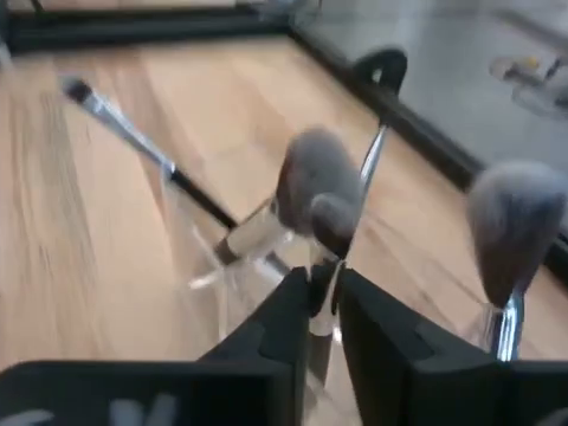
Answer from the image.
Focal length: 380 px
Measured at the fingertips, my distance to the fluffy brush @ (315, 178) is 29 mm.
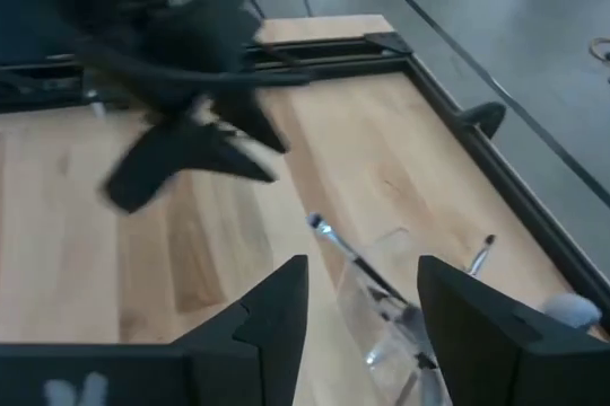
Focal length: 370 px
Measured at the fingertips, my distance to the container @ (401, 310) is 132 mm.
